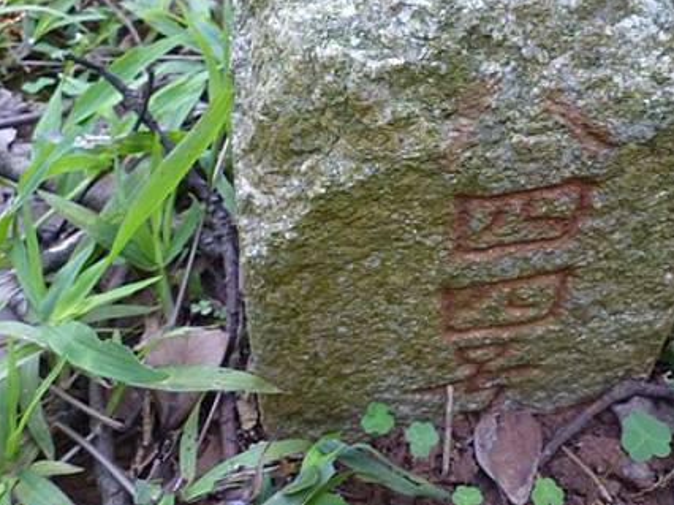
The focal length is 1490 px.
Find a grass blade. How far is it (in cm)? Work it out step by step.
Pixel: (173, 170)
Opposite edges: (109, 260), (231, 92)
Size in pixels = sqrt((231 - 109)^2 + (260 - 92)^2) = 208 px
True size: about 10.3 cm
Distance = focal length * true size / size in pixels = 1490 * 10.3 / 208 = 73.8 cm
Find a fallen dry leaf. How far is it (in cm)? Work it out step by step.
Pixel: (185, 356)
Opposite edges: (162, 426), (203, 328)
Size in pixels = sqrt((203 - 162)^2 + (426 - 328)^2) = 106 px
True size: about 5.4 cm
Distance = focal length * true size / size in pixels = 1490 * 5.4 / 106 = 75.9 cm
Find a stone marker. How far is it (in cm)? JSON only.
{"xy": [470, 136], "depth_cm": 63.0}
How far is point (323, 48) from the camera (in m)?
0.611
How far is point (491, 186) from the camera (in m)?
0.645
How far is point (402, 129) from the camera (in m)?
0.620
